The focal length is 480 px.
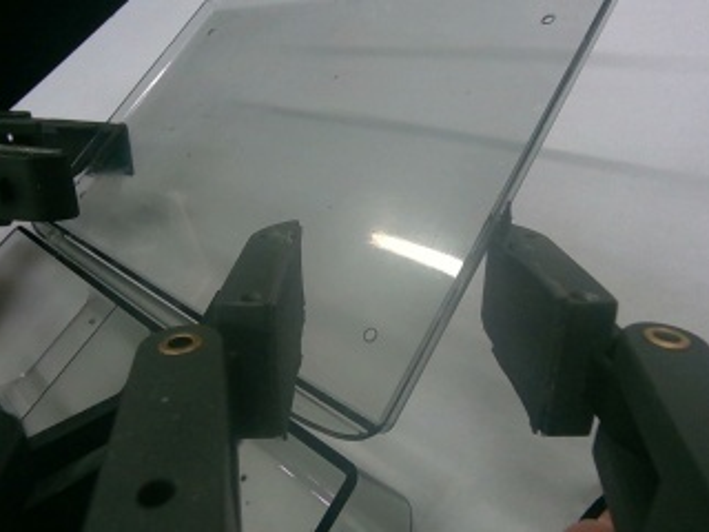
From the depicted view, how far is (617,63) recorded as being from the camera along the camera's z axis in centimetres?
17.1

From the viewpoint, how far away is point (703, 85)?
0.496 feet

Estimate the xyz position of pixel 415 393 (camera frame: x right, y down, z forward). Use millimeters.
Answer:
(17, 35, 133)

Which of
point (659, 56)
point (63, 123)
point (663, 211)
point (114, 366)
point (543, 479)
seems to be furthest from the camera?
point (63, 123)

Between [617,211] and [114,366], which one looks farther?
[114,366]

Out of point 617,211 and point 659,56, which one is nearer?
point 617,211

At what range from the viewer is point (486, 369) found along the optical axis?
0.129 meters

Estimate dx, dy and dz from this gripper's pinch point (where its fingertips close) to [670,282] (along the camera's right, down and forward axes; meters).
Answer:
(0.071, -0.002, 0.010)

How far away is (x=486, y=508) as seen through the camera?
11.1cm

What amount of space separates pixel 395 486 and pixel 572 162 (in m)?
0.113

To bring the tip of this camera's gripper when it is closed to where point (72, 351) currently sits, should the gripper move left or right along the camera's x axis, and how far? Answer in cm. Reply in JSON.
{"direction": "left", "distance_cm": 12.8}

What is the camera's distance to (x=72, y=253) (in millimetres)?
163

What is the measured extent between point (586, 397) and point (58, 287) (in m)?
0.210

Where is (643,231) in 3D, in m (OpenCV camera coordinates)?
(0.081, -0.010, 0.133)

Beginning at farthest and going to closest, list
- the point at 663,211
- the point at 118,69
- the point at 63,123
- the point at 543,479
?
1. the point at 118,69
2. the point at 63,123
3. the point at 663,211
4. the point at 543,479

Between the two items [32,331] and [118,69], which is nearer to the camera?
[32,331]

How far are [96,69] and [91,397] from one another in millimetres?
317

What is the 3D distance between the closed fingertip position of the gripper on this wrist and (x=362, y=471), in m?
0.050

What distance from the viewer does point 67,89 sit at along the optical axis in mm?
392

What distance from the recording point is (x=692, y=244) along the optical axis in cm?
12.5

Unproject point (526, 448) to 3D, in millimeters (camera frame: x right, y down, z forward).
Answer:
(41, 44, 114)

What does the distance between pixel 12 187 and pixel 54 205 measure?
0.013m

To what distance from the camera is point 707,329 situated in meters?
0.113

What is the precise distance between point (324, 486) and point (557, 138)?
133 millimetres

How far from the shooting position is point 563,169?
0.155m

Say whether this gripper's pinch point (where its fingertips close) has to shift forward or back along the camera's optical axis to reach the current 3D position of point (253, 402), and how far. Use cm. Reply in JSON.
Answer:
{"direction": "back", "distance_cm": 4.3}
